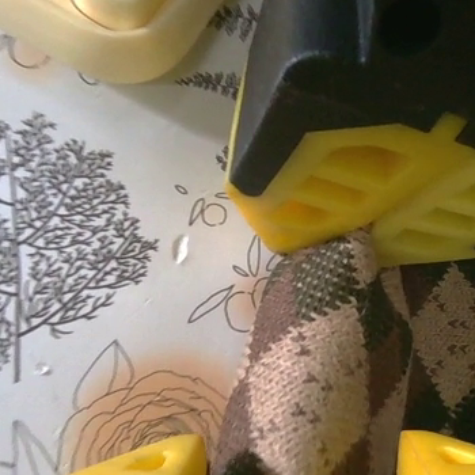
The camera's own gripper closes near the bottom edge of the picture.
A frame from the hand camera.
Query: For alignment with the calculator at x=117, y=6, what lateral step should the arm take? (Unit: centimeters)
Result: Left: 3.8 cm.
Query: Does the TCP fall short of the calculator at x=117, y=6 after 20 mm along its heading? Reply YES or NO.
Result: YES.
